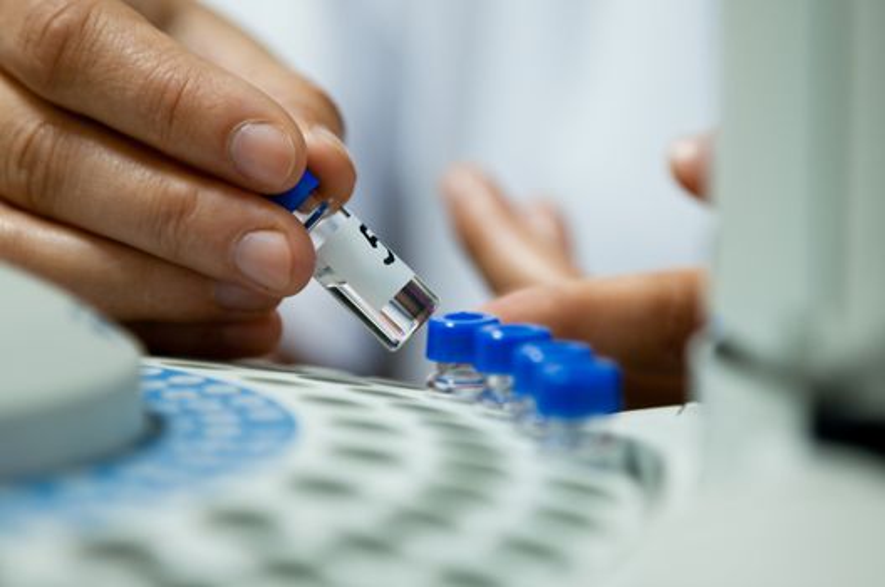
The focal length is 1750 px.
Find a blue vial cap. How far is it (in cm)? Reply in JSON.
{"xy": [577, 388], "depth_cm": 23.8}
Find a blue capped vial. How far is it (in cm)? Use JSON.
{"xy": [361, 267], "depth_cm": 30.8}
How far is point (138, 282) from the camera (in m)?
0.342
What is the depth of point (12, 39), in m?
0.335
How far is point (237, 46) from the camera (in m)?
0.403
